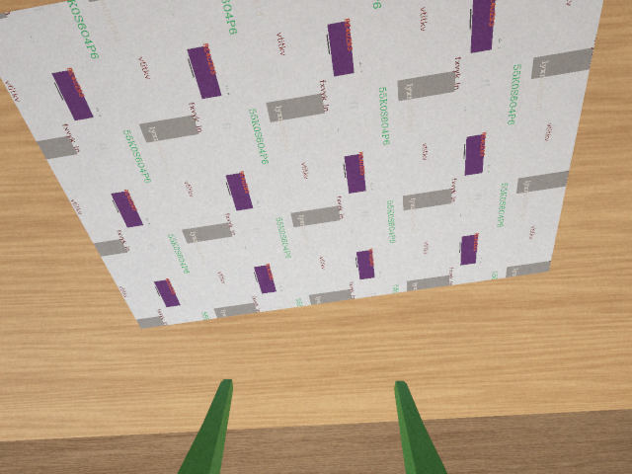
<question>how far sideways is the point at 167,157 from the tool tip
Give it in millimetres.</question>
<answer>Looks like 84 mm left.</answer>
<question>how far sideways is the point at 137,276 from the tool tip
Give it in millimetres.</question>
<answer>Looks like 120 mm left.</answer>
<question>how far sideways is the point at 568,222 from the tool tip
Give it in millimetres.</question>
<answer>Looks like 164 mm right.</answer>
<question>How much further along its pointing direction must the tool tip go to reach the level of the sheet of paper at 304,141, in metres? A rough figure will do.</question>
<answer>Around 0.14 m to go.</answer>
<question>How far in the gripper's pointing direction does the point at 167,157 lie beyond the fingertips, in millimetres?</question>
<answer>The point at 167,157: 137 mm.</answer>
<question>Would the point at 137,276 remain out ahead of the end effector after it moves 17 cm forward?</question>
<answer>Nope</answer>
